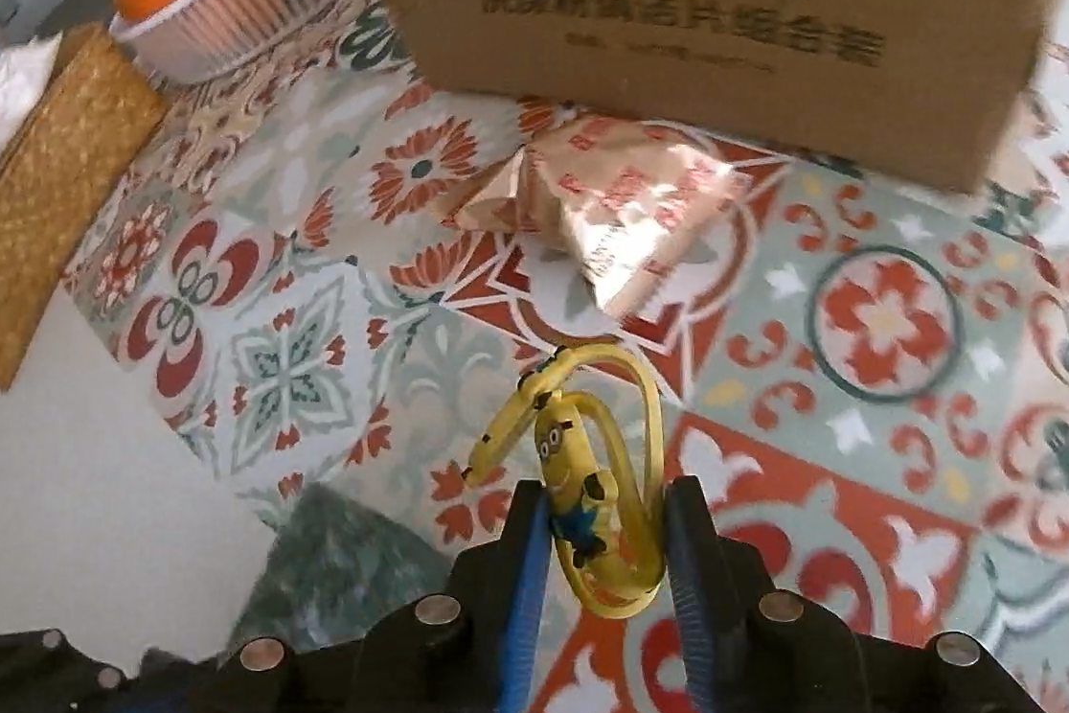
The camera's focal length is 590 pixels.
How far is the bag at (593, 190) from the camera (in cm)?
17.8
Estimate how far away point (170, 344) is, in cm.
22.6
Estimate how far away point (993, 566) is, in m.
0.13
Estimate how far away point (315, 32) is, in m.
0.31
